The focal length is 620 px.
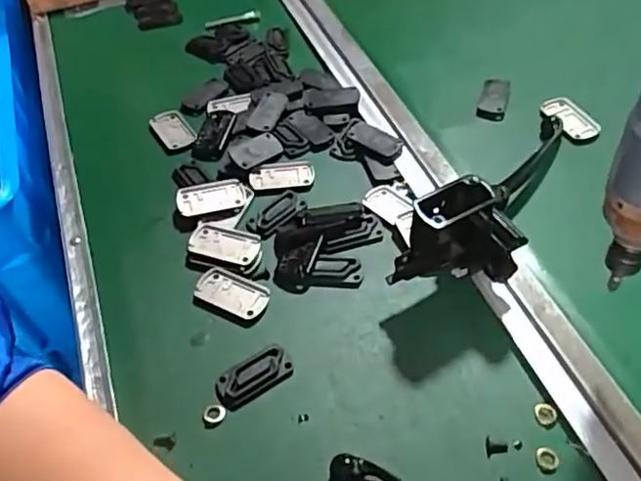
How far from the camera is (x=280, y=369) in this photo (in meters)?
0.39

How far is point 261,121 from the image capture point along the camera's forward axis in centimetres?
53.2

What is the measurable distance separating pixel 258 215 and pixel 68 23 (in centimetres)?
40.8

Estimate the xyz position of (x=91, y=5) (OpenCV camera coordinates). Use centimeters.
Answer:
(-25.9, -26.6, 69.7)

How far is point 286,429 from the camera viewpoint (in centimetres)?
37.5

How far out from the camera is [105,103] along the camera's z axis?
77.1 cm

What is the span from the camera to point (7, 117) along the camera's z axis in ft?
2.09

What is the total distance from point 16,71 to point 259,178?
0.35 m

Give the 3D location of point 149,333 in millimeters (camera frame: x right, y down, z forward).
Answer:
(-117, 64, 421)

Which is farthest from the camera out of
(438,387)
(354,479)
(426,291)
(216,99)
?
(216,99)

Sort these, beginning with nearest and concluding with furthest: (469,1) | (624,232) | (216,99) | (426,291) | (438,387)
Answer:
(624,232)
(438,387)
(426,291)
(216,99)
(469,1)

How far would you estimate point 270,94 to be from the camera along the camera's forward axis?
55.4cm

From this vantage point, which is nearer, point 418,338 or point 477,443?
point 477,443

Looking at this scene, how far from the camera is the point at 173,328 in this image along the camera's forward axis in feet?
1.38

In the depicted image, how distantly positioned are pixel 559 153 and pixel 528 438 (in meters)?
0.25

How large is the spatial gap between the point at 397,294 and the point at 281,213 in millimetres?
114

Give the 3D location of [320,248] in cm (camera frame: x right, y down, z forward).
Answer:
(0.0, 0.6, 44.7)

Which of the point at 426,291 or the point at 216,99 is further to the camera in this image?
the point at 216,99

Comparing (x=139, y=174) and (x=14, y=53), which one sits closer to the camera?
(x=14, y=53)

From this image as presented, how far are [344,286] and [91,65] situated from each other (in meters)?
0.49

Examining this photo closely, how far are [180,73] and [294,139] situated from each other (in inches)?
10.10

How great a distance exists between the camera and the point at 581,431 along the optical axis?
1.187 feet

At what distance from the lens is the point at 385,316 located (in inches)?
16.51
